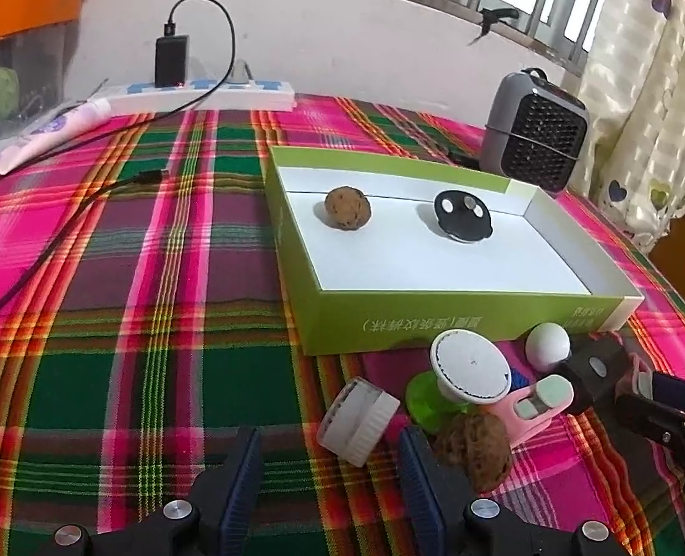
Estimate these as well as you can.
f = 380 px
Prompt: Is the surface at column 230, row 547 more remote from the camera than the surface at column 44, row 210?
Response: no

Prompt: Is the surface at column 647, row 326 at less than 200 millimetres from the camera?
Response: no

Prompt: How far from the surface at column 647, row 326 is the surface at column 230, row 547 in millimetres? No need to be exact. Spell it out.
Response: three hundred fifty-two millimetres

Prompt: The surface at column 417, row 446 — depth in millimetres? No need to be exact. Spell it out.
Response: ninety-eight millimetres

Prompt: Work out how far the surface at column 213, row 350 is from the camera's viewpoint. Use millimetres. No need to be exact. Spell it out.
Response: one hundred forty-nine millimetres

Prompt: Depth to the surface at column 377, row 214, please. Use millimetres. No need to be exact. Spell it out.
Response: two hundred sixty-one millimetres

